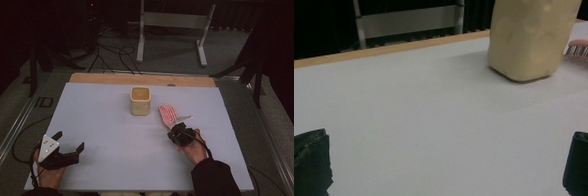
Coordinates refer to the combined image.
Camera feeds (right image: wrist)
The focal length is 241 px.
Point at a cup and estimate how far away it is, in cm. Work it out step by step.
Location: (532, 35)
Opposite edges: (490, 39), (568, 39)
Apparent size = 568 - 490 = 78 px
Physical size ≈ 9.9 cm
Distance from the camera = focal length * physical size / apparent size = 241 * 9.9 / 78 = 30.6 cm
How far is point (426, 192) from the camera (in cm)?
19.3
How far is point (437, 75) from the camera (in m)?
0.355
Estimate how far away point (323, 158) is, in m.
0.083
